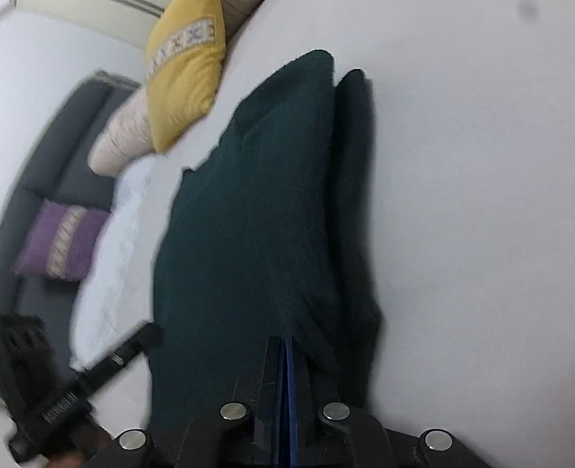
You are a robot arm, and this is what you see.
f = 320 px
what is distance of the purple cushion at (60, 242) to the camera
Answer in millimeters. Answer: 1183 mm
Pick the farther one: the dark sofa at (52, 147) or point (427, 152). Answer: the dark sofa at (52, 147)
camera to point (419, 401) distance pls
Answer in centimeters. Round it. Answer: 9 cm
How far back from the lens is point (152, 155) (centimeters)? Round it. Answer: 118 cm
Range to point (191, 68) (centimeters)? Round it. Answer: 59 cm
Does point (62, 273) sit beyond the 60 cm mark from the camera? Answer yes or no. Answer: yes
